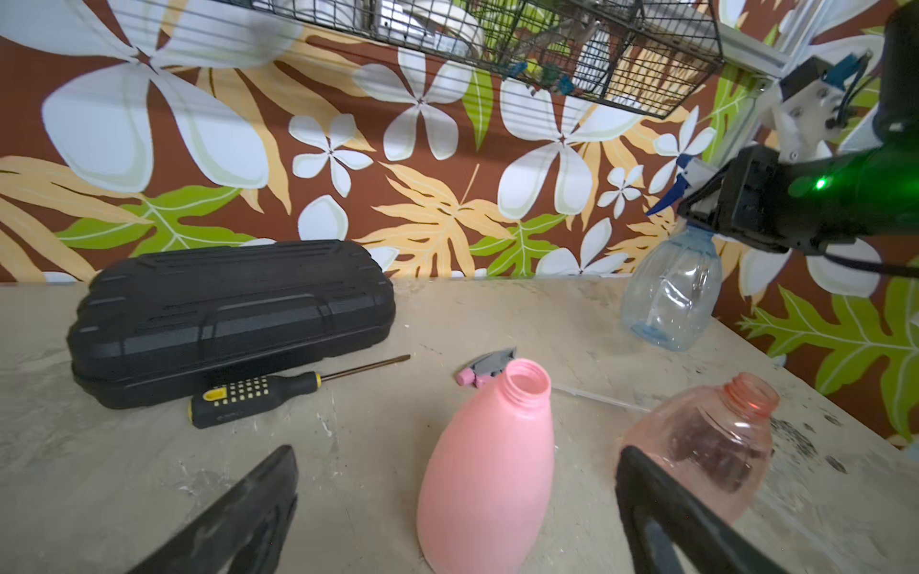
Are my fingertips within 140 mm of the screwdriver?
Answer:
no
Along the gripper's axis, how far is the black case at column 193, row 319 ahead of the jaws? (in mm) Number only.
Answer:
154
do i go right to grab the black case?
Answer:
no
